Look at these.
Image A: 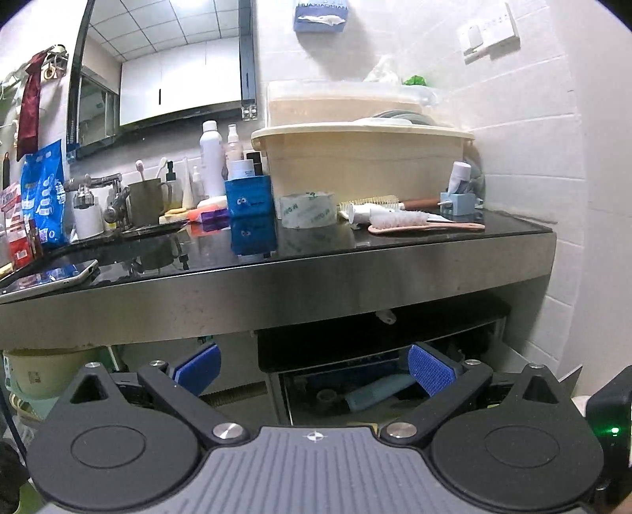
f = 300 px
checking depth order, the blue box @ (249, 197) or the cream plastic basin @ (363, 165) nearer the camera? The cream plastic basin is the nearer one.
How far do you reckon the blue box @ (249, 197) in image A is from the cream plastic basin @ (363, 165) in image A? Roughly 23.2 centimeters in a straight line.
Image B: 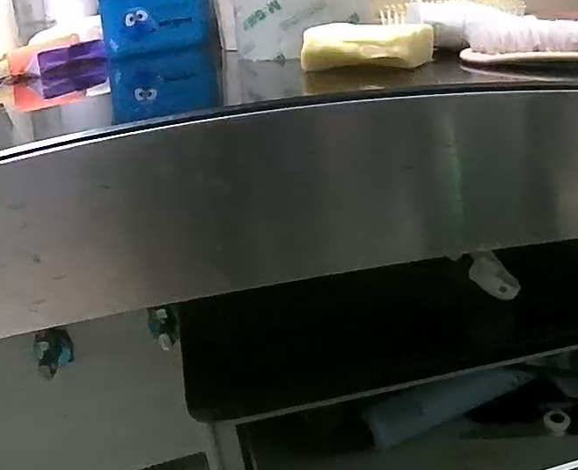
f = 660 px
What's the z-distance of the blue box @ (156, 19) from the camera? Roughly 52.0 centimeters from the viewpoint.
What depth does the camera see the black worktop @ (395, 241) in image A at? It's about 32.1 centimeters away.
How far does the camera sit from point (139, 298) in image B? It's roughly 25.8 centimeters from the lens.
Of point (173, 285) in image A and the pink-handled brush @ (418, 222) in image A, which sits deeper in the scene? My answer is the pink-handled brush @ (418, 222) in image A.
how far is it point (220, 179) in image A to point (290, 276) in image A Roughly 50.2 centimeters in a straight line.
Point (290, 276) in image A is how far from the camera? 29.4 centimeters.
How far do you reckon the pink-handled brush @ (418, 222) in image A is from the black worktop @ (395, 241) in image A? Close to 6.1 centimeters.
